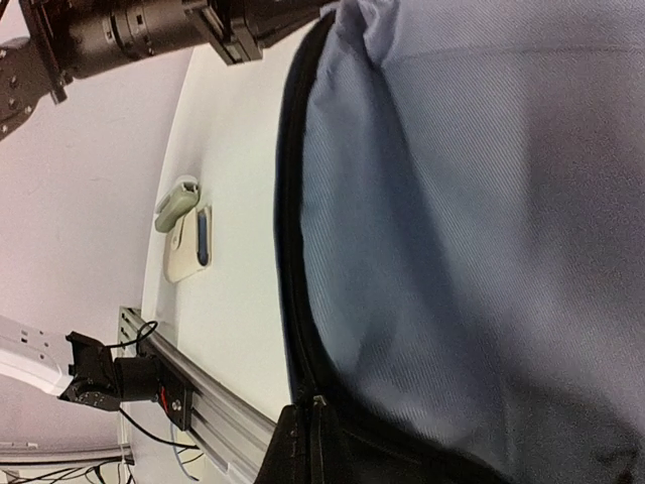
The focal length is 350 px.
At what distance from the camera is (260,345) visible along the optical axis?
1.016ft

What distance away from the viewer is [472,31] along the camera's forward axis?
14.5 cm

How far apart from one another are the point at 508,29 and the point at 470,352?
0.506 ft

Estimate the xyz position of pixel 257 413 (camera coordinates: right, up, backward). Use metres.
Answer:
(-0.054, -0.161, -0.298)

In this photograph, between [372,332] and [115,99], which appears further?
[115,99]

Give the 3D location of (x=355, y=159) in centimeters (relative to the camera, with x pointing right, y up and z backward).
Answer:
(2.1, 4.3, -17.5)

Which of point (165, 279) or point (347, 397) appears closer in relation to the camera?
point (347, 397)

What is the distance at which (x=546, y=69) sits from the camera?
0.397 feet

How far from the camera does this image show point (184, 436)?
385 mm

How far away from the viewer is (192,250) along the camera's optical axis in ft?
1.287

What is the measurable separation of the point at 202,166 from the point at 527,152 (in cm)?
40.9

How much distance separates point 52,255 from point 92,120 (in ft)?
0.791

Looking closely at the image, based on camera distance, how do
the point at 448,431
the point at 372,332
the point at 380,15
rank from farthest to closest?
the point at 380,15 > the point at 372,332 > the point at 448,431

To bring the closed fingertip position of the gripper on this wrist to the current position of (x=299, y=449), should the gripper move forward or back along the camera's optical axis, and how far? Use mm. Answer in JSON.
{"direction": "back", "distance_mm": 25}

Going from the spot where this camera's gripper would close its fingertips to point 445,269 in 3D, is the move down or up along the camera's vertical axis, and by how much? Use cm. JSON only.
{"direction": "up", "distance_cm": 3.9}

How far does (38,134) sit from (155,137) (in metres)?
0.221

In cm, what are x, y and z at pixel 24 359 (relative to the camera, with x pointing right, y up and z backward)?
(-30.5, -12.3, -26.2)

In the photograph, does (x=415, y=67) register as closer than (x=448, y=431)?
No

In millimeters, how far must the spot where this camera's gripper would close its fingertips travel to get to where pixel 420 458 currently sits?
69

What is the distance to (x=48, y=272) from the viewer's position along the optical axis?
465 millimetres

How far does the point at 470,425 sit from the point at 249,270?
254 millimetres

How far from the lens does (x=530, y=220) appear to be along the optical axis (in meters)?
0.125

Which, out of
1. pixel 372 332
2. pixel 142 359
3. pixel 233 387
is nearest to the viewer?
pixel 372 332

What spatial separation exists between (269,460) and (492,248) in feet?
0.389

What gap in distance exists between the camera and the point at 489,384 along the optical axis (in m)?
0.124

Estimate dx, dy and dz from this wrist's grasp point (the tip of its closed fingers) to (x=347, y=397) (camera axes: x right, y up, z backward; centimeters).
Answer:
(1.2, -1.8, -5.1)

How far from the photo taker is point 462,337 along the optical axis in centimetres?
13.6
